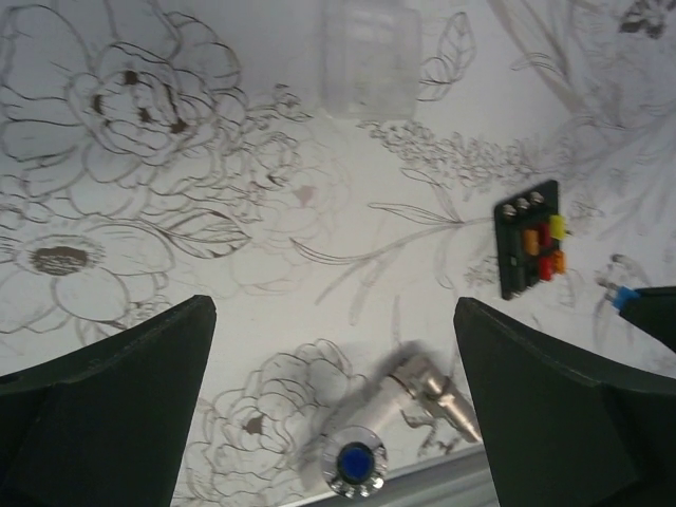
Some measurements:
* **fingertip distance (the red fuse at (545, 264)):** 9.6 in
